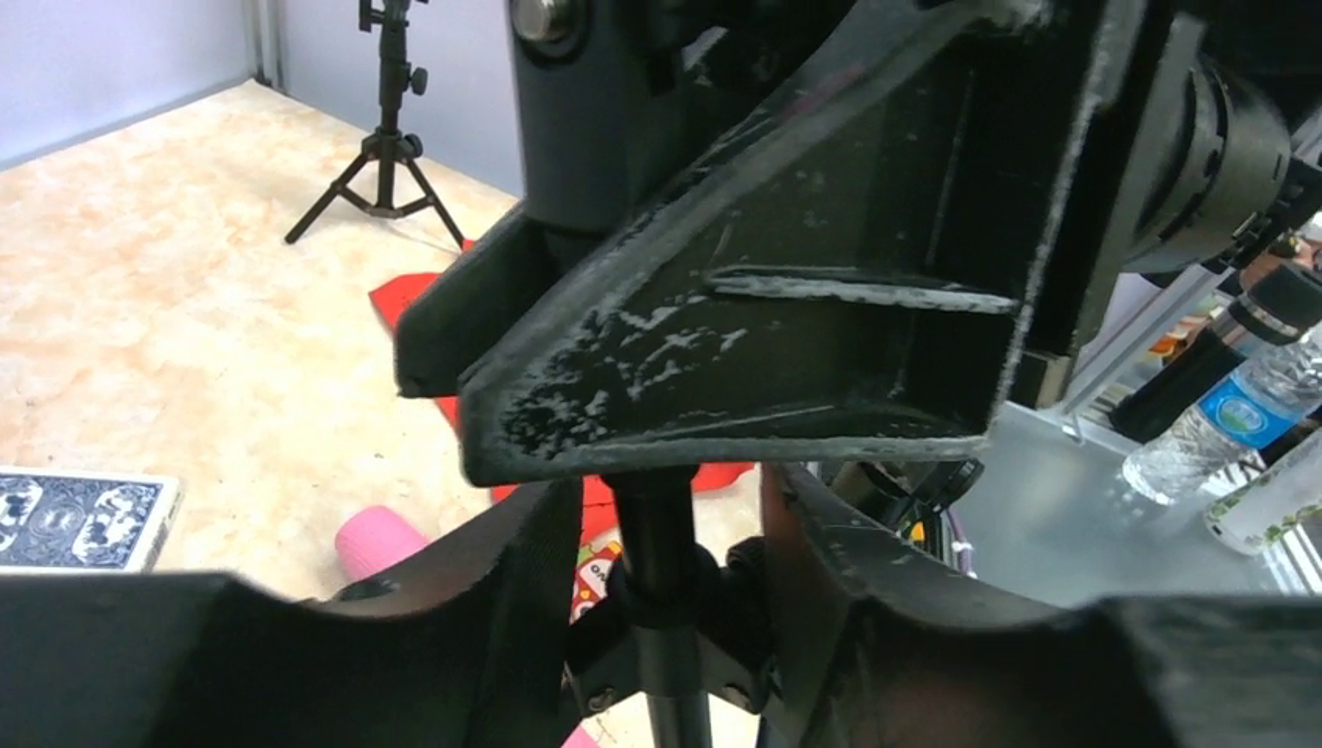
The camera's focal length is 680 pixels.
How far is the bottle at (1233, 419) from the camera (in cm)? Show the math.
Physical size ~ 6.6 cm
Opposite edges: (1212, 390), (1254, 448)
Size in pixels = sqrt((1254 - 1212)**2 + (448 - 390)**2) = 72 px
Distance from the camera = focal length * physical size / size in pixels = 680 * 6.6 / 72 = 62.3 cm
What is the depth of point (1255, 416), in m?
0.65
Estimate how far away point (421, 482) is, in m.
0.47
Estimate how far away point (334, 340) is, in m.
0.53
